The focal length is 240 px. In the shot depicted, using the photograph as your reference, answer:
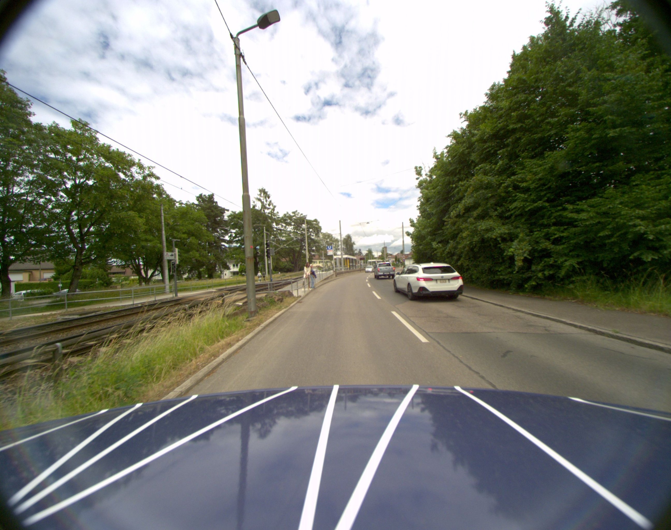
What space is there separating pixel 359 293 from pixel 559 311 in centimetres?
843

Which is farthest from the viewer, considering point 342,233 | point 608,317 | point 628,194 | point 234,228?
point 234,228

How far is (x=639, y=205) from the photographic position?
19.9ft

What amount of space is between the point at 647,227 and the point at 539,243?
2.41 m

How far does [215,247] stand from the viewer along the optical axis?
45333mm

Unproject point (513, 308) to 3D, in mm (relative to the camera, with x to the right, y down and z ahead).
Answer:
(5709, 1320, 7605)

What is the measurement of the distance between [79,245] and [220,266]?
25.9m

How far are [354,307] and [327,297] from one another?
3.34m

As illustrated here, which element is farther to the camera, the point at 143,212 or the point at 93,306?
the point at 143,212

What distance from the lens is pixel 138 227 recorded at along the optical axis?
1791 cm

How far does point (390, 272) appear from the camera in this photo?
77.1 ft

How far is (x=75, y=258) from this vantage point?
20.8 m

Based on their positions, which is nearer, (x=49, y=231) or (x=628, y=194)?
(x=628, y=194)

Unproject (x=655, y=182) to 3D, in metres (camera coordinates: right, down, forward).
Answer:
(8.63, -2.31, 6.39)

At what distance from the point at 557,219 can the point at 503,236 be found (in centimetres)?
166

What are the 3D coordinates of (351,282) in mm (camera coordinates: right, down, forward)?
(1330, 1421, 21948)

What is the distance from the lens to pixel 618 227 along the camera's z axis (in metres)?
6.17

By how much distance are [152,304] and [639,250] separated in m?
21.5

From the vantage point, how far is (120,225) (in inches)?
704

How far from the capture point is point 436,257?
699 inches

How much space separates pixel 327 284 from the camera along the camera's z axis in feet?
67.5

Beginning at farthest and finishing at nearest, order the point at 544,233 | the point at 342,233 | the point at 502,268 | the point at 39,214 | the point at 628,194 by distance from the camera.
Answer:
the point at 342,233, the point at 39,214, the point at 502,268, the point at 544,233, the point at 628,194

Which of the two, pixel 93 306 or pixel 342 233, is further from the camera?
pixel 342 233
